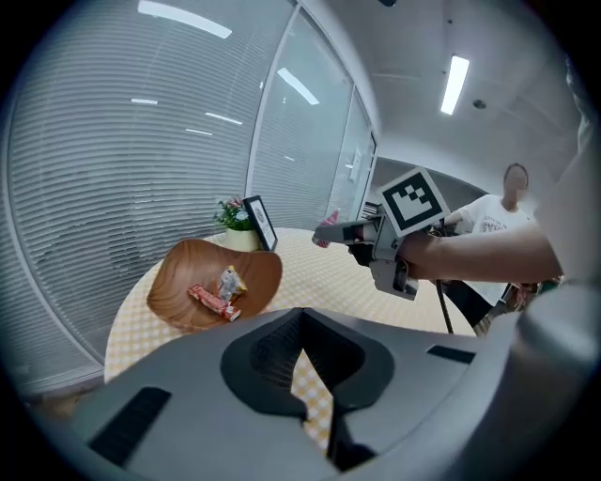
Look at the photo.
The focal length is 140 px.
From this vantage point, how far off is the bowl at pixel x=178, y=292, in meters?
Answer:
0.212 meters
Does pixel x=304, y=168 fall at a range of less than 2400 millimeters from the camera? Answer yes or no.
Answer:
Yes
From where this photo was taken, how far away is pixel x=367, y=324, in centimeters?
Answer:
7.4 centimeters
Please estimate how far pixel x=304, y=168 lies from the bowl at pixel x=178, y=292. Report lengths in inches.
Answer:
42.5 inches
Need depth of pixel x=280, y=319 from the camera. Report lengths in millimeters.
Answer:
84 millimeters
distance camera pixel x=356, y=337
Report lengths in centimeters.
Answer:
6.2 centimeters
